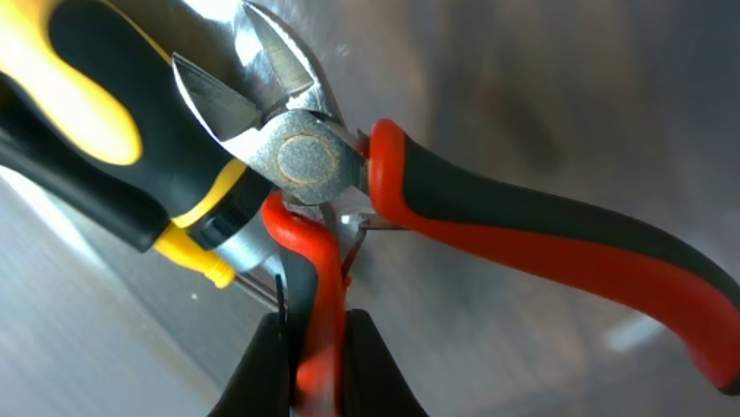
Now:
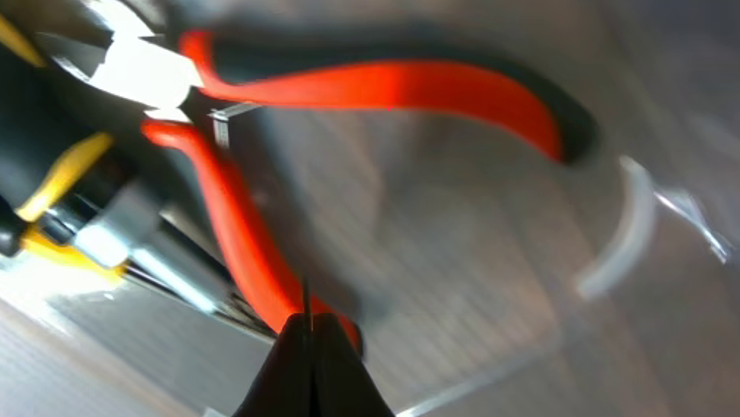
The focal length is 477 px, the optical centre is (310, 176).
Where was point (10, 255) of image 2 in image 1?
[142, 252]
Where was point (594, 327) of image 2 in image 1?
[612, 375]
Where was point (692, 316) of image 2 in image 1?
[698, 377]
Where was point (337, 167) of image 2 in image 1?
hidden
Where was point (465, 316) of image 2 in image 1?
[502, 353]
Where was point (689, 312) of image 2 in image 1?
[695, 372]
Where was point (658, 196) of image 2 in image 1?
hidden
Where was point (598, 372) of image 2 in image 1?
out of view
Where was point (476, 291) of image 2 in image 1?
[515, 332]
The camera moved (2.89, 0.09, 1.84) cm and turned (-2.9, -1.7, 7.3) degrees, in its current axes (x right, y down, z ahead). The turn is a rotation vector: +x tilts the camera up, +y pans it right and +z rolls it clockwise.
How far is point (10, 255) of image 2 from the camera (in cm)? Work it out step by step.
Same point in image 1: (142, 252)
Lens distortion: small
With the camera's turn undone = (142, 252) rotated by (2.9, 1.7, -7.3) degrees = (168, 246)
Shift in x = 168 - 10 = 158 px
Pixels from centre = 168 - 310 = -142 px
Depth = (focal length × move right - pixels from centre × move ahead) / shift = (477 × 2.89 - (-142) × 1.84) / 158 = (1378.53 - (-261.28)) / 158 = 1639.81 / 158 = 10.4 cm
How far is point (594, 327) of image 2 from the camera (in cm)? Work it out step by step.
Same point in image 1: (612, 375)
Lens distortion: small
With the camera's turn undone = (612, 375) rotated by (2.9, 1.7, -7.3) degrees = (648, 310)
Shift in x = 648 - 594 = 54 px
Pixels from centre = 648 - 310 = 338 px
Depth = (focal length × move right - pixels from centre × move ahead) / shift = (477 × 2.89 - 338 × 1.84) / 54 = (1378.53 - 621.92) / 54 = 756.61 / 54 = 14.0 cm
